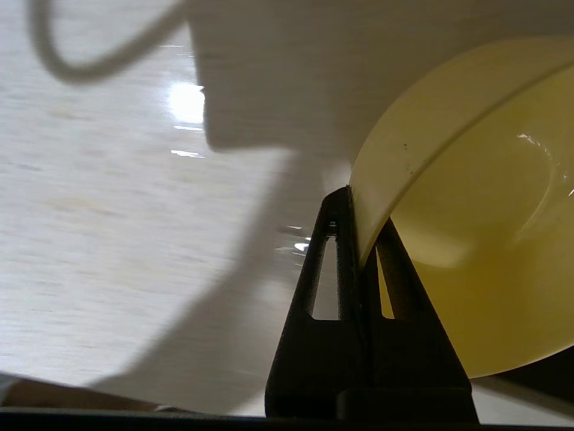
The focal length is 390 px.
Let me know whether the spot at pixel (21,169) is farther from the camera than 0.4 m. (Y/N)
N
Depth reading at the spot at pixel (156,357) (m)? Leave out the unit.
0.235
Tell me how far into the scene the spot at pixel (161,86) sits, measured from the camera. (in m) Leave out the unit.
0.153
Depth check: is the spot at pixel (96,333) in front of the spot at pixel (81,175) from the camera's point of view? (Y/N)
N
